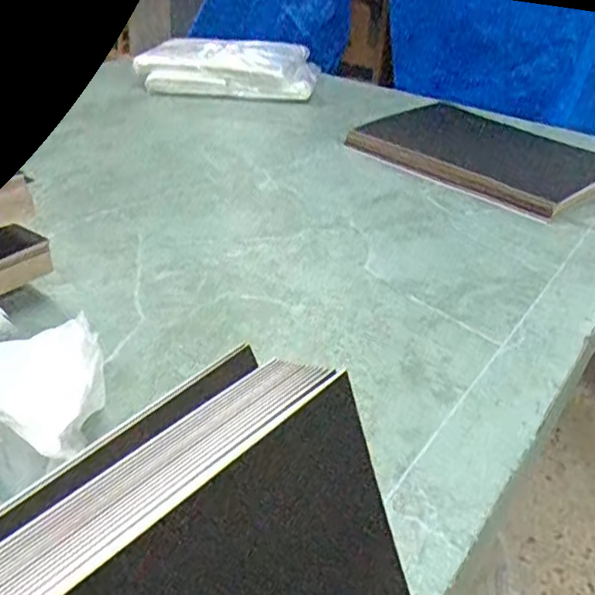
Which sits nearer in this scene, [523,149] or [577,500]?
[523,149]

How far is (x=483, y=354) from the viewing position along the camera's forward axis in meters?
0.571

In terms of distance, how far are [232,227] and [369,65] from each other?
1548mm

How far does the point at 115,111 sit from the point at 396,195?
0.644m

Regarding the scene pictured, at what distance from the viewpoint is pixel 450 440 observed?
1.579ft

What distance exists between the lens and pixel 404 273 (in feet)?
2.268

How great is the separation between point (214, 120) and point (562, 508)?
3.882ft

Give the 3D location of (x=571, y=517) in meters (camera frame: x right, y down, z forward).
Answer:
(0.643, 0.517, 1.442)

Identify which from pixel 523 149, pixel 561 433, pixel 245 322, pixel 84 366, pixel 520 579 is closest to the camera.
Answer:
pixel 84 366

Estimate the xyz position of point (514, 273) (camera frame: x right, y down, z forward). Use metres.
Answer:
(0.246, -0.027, 0.698)

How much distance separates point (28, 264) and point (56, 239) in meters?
0.159

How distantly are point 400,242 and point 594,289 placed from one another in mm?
226

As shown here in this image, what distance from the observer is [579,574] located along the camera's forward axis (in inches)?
52.98

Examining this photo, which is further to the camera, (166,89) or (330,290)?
(166,89)

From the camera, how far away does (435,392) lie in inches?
20.80

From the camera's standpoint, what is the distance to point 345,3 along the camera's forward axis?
1.725 metres

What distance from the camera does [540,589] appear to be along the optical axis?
1.296m

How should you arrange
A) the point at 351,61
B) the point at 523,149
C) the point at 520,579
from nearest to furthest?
1. the point at 523,149
2. the point at 520,579
3. the point at 351,61

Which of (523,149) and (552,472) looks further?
(552,472)

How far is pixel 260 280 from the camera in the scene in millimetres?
675

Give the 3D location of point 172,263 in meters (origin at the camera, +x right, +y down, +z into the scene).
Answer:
(-0.144, -0.040, 0.708)

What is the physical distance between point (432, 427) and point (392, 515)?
9.3 centimetres

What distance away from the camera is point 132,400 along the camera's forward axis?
0.507m
